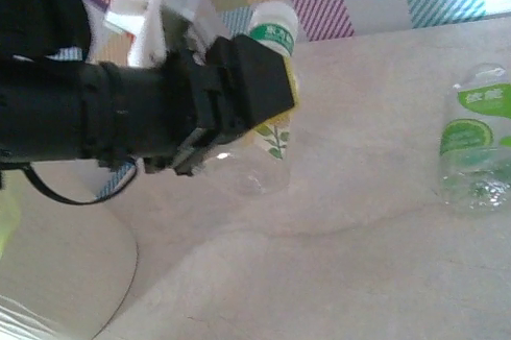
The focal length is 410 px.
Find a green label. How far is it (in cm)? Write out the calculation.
Position in the image: (273, 32)
Opposite edges: (255, 27), (293, 43)
Apparent size = √((293 - 255)² + (43 - 27)²) = 41 px
True size ≈ 3.0 cm
Distance from the camera = focal length × true size / apparent size = 410 × 3.0 / 41 = 30.0 cm
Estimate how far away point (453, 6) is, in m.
0.497
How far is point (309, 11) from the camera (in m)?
0.632
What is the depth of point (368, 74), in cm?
53.5
